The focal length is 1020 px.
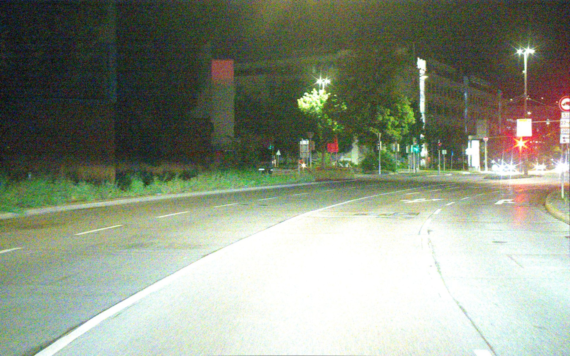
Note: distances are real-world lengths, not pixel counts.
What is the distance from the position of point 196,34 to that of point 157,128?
5.95 metres

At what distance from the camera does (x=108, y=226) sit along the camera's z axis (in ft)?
73.2

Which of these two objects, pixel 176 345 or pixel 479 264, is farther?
pixel 479 264

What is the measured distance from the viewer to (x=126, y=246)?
17.6 m

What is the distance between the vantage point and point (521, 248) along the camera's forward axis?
59.5 ft

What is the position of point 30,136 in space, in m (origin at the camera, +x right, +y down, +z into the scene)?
(-11.59, -1.71, 46.57)

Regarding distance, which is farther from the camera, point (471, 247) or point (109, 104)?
point (109, 104)

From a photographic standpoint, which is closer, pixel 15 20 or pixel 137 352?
pixel 137 352

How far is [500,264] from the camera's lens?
15343 millimetres

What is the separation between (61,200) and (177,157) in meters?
33.3

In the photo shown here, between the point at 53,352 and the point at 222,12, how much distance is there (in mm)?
52817

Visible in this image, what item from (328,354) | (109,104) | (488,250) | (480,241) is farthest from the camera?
(109,104)

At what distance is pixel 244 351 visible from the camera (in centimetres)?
815

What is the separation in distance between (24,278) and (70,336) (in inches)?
168

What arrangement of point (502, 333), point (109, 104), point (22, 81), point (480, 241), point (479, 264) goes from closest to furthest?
point (502, 333), point (479, 264), point (480, 241), point (22, 81), point (109, 104)

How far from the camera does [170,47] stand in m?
58.2

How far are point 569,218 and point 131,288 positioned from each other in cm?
1698

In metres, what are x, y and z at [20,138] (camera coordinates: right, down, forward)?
(-11.96, -1.61, 46.33)

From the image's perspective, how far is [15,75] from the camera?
38.5 m

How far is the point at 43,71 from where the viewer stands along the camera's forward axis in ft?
123

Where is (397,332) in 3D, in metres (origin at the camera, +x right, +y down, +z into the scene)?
(1.04, 1.42, 9.20)

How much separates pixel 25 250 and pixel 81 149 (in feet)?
106

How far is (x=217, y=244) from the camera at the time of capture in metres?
18.5
